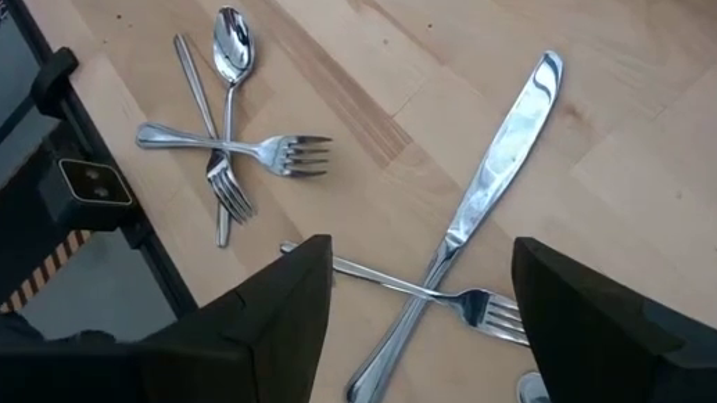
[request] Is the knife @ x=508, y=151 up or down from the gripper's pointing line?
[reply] You'd move down.
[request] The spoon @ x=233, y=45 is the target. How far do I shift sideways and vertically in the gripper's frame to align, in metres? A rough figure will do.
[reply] Move the gripper 0.12 metres left and 0.03 metres up.
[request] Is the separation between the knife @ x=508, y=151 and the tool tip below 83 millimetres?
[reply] No.
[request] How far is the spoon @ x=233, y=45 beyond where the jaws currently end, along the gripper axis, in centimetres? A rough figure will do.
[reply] 24 centimetres along the approach axis.
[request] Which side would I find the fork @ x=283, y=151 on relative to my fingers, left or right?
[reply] For the fork @ x=283, y=151, it's left.
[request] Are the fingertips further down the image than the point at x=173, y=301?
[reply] No.
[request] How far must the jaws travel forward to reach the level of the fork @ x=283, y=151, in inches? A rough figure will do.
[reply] 7 inches or so.
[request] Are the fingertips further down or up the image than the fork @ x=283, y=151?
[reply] The fingertips are further down in the image.
